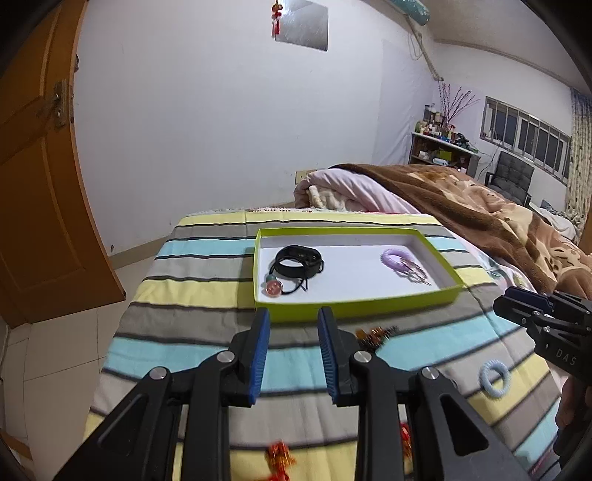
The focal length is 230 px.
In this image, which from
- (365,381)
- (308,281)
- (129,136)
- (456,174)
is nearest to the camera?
(365,381)

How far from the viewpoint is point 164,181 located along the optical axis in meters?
1.007

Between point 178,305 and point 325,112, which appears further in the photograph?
point 325,112

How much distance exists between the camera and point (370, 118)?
1528 mm

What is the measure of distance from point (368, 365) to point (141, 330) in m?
0.245

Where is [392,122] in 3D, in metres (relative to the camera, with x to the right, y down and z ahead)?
(0.924, -1.212, 1.688)

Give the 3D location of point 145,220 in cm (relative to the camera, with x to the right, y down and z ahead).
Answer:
(-80.2, -18.6, 104.5)

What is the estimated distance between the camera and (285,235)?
0.346 meters

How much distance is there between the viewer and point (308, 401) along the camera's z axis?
0.167 meters

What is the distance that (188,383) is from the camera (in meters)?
0.062

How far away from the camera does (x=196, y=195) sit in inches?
45.47

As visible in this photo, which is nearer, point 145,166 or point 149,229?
point 145,166

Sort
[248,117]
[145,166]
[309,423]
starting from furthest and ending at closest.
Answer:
[248,117]
[145,166]
[309,423]

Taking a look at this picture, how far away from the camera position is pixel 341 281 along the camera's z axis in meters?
0.295

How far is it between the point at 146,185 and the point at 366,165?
3.421 feet

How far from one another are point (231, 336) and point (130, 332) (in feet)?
0.406

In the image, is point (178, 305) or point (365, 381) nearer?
point (365, 381)

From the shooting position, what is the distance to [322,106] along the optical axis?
1266 millimetres

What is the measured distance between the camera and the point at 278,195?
4.811 feet

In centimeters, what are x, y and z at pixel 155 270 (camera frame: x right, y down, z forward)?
(-20.1, 2.4, 29.2)

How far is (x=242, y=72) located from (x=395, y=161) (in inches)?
66.54

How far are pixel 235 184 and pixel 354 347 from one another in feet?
4.289

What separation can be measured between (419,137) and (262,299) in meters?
2.552
